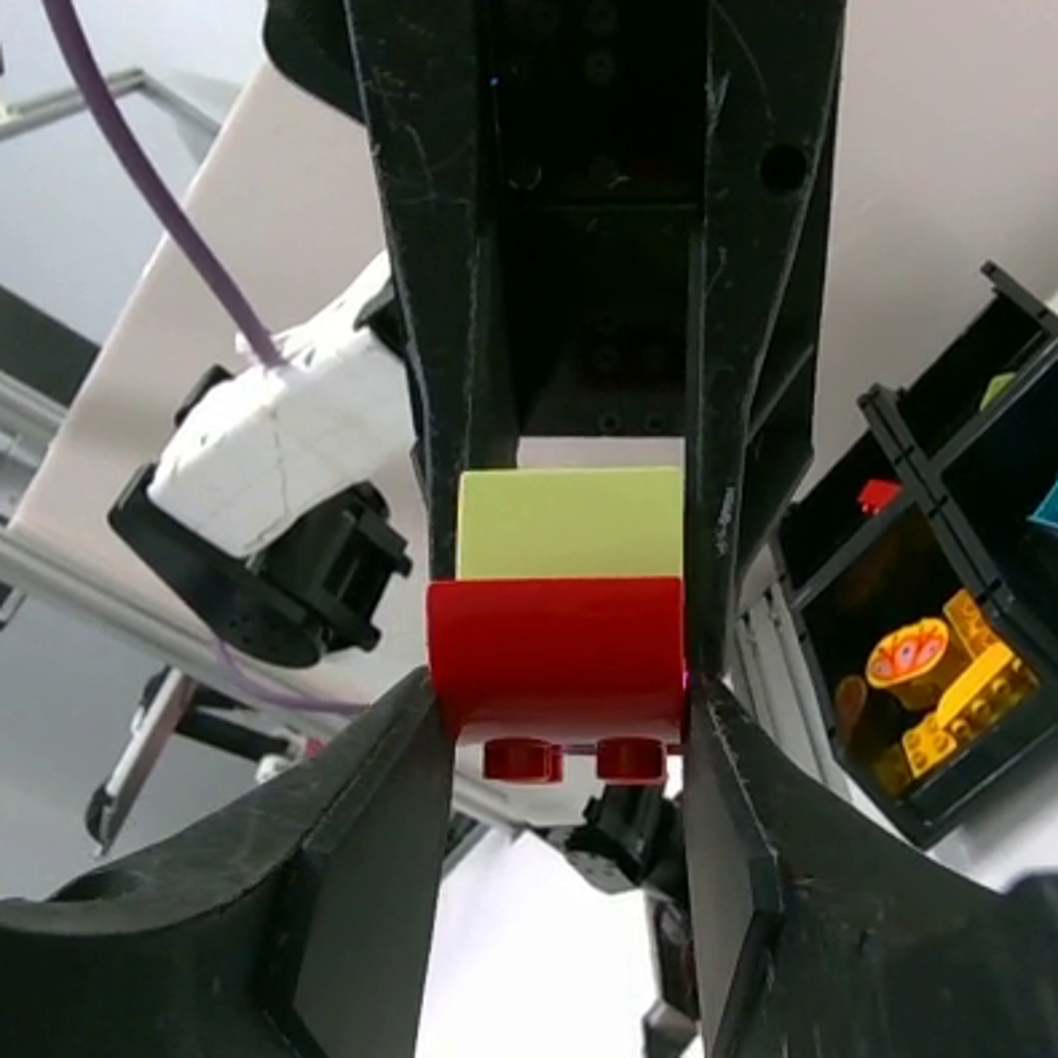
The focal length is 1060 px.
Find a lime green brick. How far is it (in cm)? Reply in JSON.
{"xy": [587, 523], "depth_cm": 15.0}
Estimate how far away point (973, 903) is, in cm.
6.8
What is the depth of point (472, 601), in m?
0.129
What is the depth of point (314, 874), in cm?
7.8
